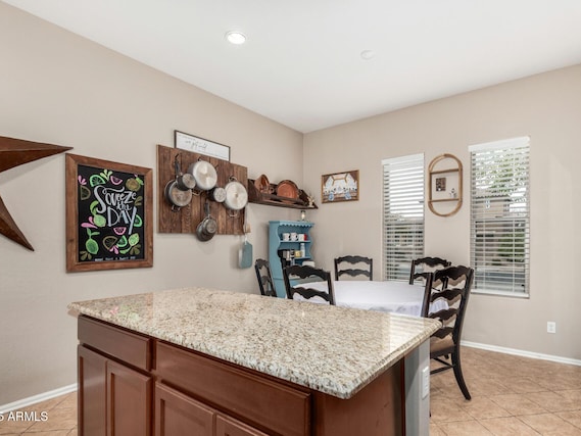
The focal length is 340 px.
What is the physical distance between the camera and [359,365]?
861 millimetres

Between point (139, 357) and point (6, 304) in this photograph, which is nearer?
point (139, 357)

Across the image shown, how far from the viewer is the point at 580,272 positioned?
3.16m

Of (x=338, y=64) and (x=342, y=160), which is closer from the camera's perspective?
(x=338, y=64)

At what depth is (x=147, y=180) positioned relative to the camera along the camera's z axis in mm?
3341

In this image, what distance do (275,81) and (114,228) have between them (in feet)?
7.20

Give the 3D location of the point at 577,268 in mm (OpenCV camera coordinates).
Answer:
(2773, 483, 3169)

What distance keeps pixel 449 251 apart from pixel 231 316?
129 inches

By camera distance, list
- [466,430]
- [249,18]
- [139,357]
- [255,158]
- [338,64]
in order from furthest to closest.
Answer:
[255,158]
[338,64]
[249,18]
[466,430]
[139,357]

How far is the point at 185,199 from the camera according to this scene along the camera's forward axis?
11.8 ft

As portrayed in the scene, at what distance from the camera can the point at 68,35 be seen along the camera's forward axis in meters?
2.87

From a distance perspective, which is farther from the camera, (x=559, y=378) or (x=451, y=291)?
(x=559, y=378)

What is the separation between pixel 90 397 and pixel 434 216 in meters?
3.73

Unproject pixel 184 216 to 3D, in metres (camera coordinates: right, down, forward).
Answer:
(-1.13, -0.01, 3.65)

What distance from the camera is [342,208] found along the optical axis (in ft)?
16.2

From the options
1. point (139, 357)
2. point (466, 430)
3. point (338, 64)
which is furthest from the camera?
point (338, 64)

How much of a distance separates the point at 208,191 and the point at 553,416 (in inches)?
142

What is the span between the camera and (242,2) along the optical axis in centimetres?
248

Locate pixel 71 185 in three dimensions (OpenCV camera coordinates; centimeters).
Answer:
(-177, -27, 281)

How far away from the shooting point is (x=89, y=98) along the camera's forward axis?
2982 mm

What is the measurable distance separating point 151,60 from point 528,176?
399 centimetres

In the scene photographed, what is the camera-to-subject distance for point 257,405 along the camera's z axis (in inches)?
37.2

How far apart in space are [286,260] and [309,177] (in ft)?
4.83
